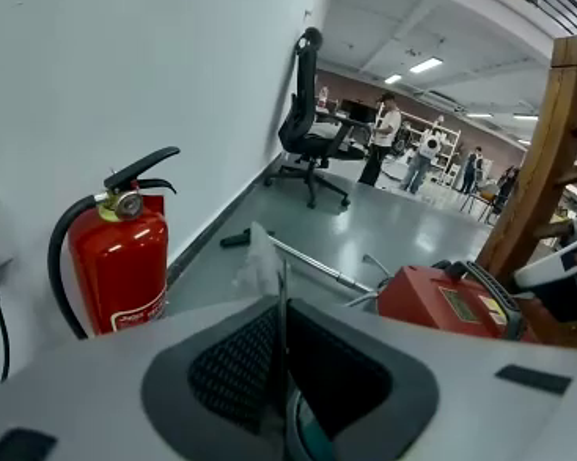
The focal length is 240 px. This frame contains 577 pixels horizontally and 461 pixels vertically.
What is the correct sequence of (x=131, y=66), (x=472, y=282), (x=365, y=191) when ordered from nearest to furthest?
(x=131, y=66), (x=472, y=282), (x=365, y=191)

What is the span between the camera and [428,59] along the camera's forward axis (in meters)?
3.12

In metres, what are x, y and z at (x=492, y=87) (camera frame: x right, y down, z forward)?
(4.100, -2.593, 3.271)

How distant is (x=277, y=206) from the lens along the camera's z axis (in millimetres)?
1417

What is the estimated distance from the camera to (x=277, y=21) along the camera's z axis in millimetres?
758

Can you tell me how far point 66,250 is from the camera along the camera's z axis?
227 millimetres

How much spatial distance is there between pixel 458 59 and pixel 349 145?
12.825 ft

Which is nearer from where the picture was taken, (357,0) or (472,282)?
(472,282)

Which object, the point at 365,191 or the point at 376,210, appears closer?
the point at 376,210

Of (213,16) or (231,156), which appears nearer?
(213,16)

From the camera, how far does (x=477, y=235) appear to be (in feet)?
7.25

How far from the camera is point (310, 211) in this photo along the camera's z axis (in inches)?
59.04

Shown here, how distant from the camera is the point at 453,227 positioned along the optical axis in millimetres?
2191

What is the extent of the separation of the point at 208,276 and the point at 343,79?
5.40 meters

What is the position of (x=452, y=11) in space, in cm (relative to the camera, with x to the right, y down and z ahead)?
(219.2, -268.4, 189.0)

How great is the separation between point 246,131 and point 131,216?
823 millimetres

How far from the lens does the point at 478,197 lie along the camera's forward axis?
3982 millimetres

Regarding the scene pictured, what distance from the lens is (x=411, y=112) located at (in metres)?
4.59

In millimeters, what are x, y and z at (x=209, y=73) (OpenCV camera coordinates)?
(-191, -375, 472)

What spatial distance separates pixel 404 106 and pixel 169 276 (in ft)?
18.76

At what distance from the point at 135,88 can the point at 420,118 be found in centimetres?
572.3

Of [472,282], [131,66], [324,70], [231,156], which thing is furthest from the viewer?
[324,70]

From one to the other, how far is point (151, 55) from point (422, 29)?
4.32 meters
